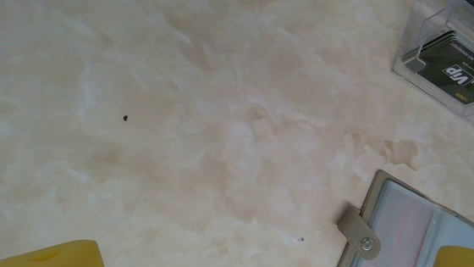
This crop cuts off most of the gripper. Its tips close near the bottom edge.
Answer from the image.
Q1. How far does the arm still need to advance before the fingertips are even with the reddish credit card near (403, 220), in centimeters? Reply in plain English.
A1. Still 17.1 cm.

Q2. I'm aiming for the reddish credit card near (403, 220): left or right from here? Reply in plain English.
A2. Pretty sure it's right.

Q3. What's the distance from the claw tips to the card holder near (395, 236), in centimeters? Reply in plain English.
A3. The fingertips are 24.2 cm from the card holder near (395, 236).

